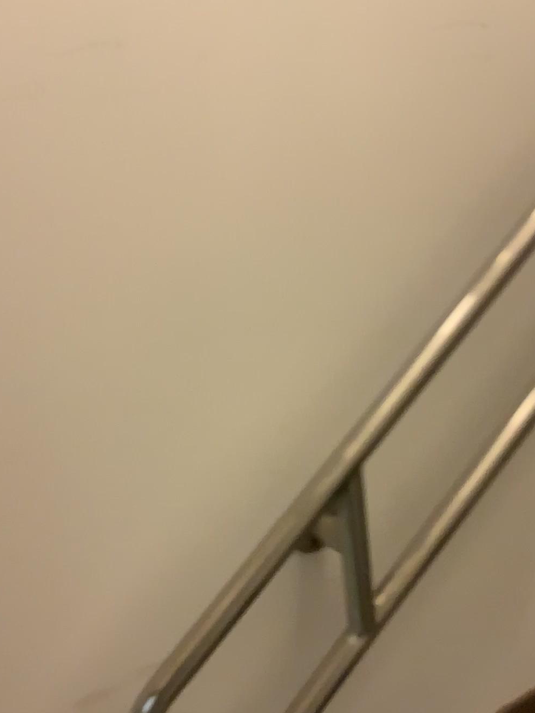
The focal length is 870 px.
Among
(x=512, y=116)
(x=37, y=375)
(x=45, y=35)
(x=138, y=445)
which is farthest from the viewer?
(x=512, y=116)

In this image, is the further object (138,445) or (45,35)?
(138,445)

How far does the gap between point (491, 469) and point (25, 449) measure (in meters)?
0.55

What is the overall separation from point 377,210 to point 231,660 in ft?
1.79

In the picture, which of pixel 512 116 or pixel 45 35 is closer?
pixel 45 35

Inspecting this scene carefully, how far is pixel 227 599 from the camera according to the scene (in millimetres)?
882

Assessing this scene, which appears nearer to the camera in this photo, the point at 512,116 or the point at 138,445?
the point at 138,445

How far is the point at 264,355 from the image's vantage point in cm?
95

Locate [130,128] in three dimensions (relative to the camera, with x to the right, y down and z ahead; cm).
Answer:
(-13, -21, 82)

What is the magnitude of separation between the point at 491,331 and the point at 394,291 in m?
0.18

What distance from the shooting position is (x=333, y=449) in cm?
95

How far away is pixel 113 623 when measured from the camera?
91 cm

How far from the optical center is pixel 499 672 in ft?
4.19

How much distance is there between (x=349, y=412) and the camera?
1021 millimetres

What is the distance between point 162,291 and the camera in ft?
2.86

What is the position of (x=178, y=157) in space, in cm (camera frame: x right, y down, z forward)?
(-9, -19, 85)

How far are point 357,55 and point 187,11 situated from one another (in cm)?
20

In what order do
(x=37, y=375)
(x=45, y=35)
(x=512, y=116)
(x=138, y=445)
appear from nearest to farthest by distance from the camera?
(x=45, y=35), (x=37, y=375), (x=138, y=445), (x=512, y=116)

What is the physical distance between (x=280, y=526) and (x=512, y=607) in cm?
53

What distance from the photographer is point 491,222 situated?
42.9 inches

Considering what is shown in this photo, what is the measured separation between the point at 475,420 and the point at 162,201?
52cm

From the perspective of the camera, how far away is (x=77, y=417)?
0.85 metres

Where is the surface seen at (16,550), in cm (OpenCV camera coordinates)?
(-24, 19, 84)
